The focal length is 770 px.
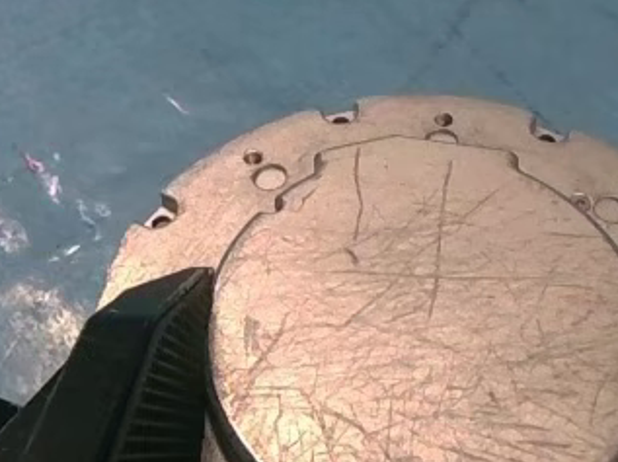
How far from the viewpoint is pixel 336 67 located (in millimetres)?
196

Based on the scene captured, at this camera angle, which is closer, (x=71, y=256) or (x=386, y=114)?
(x=386, y=114)

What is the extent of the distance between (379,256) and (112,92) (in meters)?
0.113

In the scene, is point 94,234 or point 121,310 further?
point 94,234

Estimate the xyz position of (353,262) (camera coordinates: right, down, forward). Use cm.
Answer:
(0.6, 0.4, 10.3)

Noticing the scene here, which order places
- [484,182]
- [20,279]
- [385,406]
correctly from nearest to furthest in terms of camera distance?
[385,406]
[484,182]
[20,279]

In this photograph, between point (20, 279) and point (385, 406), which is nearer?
point (385, 406)

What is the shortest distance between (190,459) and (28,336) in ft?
0.241

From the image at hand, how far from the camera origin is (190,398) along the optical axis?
3.54 inches

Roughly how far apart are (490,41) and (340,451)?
0.472 ft

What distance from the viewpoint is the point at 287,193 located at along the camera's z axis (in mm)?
113

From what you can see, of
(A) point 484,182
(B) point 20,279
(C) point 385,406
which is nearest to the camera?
(C) point 385,406

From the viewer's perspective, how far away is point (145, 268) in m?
0.111

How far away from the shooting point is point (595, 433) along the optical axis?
0.281 ft

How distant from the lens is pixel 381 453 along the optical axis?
85 millimetres

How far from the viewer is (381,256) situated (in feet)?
0.338

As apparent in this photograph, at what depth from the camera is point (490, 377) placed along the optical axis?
90 millimetres

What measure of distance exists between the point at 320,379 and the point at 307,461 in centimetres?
1.0

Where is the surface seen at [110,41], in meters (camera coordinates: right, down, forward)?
(-0.052, -0.050, 0.205)

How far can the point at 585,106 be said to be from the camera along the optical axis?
184 millimetres

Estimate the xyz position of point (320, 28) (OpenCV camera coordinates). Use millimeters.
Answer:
(3, -54, 206)
